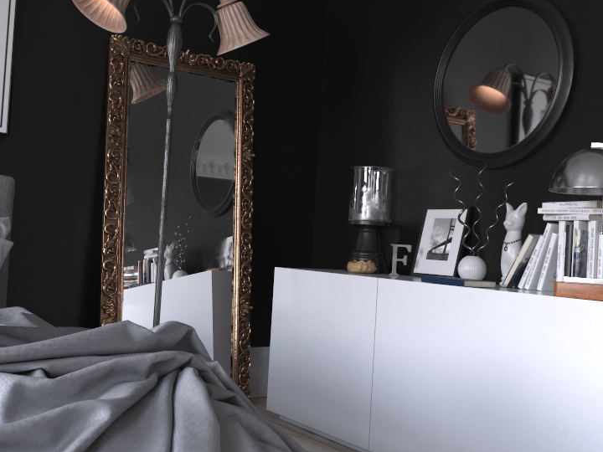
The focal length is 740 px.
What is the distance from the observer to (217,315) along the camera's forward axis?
181 inches

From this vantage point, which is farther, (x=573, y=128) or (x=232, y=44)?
(x=232, y=44)

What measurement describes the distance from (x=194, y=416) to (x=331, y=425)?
7.54 feet

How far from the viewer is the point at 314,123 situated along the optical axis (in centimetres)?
521

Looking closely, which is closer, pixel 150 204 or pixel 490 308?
pixel 490 308

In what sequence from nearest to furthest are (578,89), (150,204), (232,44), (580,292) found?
(580,292) → (578,89) → (232,44) → (150,204)

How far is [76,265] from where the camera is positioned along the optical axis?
4.25 meters

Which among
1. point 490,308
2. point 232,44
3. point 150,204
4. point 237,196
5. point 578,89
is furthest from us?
point 237,196

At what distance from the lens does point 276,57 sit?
5.02 m

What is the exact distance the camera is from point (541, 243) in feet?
10.6

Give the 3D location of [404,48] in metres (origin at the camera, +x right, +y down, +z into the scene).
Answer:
(0.63, -1.09, 4.56)

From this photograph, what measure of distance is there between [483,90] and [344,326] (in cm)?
146

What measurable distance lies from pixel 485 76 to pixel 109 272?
91.9 inches

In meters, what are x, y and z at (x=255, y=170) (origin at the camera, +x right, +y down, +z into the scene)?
(-0.30, -0.37, 4.93)

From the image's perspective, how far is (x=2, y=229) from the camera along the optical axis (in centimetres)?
382

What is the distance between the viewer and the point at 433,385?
329 cm

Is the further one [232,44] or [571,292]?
[232,44]

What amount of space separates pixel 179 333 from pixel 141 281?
222 centimetres

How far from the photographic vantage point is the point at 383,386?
356 centimetres

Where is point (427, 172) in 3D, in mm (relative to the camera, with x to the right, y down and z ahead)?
(732, -309, 4330)

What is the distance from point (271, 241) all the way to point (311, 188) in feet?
1.60

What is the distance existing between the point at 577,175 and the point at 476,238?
130 cm

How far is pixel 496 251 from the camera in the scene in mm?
3884
